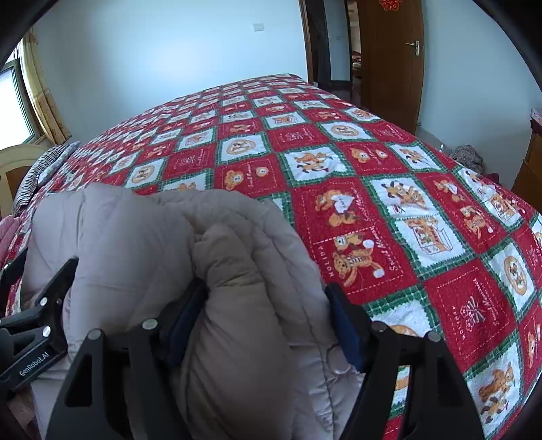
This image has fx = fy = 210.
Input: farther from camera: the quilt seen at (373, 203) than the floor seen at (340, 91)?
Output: no
